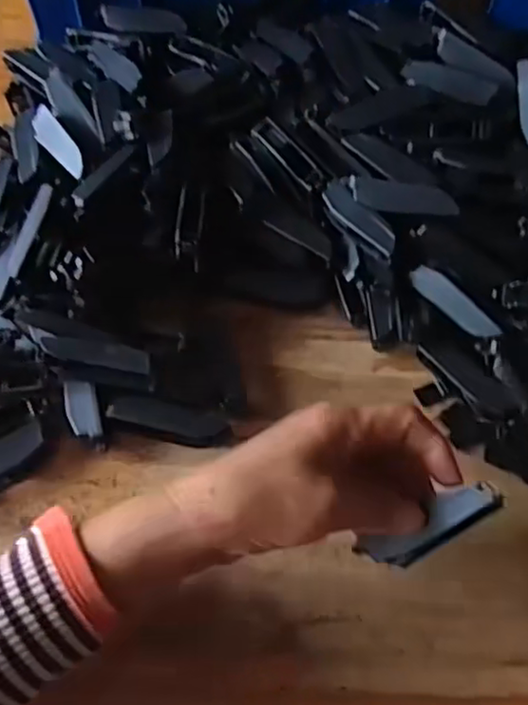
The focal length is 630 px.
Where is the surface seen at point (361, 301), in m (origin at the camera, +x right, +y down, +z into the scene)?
(0.063, -0.033, 0.408)

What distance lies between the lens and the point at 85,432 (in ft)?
1.18

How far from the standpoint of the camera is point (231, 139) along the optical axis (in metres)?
0.44

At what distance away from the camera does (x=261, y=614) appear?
0.33 m

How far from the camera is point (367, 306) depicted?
1.335 ft

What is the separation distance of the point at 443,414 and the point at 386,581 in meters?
0.11

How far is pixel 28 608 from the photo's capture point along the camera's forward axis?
248mm

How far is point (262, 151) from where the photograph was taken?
17.04 inches

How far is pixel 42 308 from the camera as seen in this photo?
383 millimetres

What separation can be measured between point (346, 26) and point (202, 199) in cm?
18.7

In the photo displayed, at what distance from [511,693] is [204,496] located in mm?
195

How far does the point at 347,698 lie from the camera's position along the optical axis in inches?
12.17

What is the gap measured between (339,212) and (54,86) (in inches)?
8.68

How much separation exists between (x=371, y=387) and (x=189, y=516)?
18.0cm

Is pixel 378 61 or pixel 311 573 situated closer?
pixel 311 573

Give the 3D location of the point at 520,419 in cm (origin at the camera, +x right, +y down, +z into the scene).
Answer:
(15.5, 4.0, 37.7)

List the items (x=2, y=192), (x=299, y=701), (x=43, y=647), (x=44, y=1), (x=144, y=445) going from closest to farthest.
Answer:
(x=43, y=647) → (x=299, y=701) → (x=144, y=445) → (x=2, y=192) → (x=44, y=1)

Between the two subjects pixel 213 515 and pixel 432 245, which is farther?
pixel 432 245

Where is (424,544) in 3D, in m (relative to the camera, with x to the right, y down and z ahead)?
(0.076, 0.091, 0.295)

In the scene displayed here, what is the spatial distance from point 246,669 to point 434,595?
107 millimetres

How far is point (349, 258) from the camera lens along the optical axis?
41.3 centimetres

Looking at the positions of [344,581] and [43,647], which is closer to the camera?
[43,647]

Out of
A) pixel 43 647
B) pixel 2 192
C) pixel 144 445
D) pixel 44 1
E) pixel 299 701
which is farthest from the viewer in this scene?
pixel 44 1
